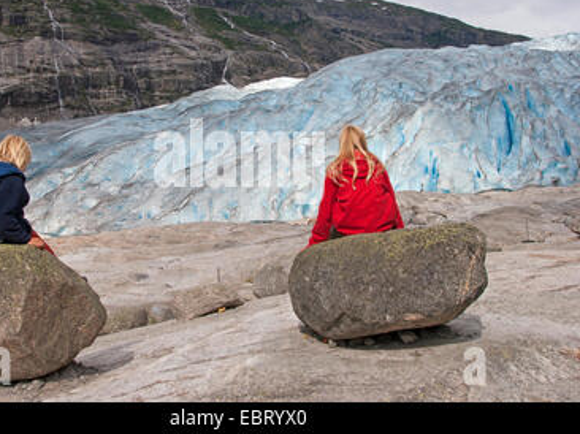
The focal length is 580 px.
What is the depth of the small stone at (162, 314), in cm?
817.2
